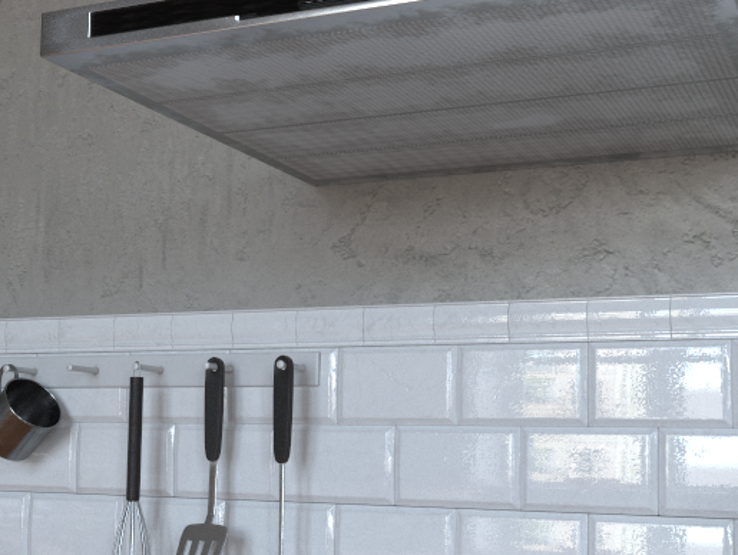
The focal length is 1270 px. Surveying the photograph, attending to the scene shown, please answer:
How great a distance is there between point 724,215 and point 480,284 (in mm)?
356

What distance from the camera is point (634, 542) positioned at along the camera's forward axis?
173 cm

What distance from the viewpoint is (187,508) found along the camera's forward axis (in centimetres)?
200

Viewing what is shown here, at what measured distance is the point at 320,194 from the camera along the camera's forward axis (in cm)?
203

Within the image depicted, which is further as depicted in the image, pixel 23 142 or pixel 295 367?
pixel 23 142

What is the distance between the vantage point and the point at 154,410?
6.72ft

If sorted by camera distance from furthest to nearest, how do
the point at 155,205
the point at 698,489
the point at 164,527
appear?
the point at 155,205 → the point at 164,527 → the point at 698,489

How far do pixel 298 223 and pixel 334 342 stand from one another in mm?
219

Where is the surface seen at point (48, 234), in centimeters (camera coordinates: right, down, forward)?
(-57, -8, 223)

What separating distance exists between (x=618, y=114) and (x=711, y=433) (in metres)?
0.45

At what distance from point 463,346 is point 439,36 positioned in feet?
2.16

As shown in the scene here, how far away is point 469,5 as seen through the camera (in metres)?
1.23

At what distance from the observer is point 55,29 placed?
1.38 m

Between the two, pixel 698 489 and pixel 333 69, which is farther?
pixel 698 489

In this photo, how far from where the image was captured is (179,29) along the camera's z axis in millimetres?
1318

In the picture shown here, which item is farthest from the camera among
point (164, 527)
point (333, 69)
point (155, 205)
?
point (155, 205)

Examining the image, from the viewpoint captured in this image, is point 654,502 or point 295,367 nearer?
point 654,502

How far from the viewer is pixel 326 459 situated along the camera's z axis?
1.92 meters

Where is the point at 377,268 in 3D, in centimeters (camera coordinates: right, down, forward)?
(1, -1, 198)

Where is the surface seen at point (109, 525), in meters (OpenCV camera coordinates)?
(-0.43, 0.41, 2.05)

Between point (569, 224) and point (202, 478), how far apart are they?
69 centimetres

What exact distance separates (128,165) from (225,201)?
8.2 inches

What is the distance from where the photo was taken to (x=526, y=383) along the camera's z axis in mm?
1817
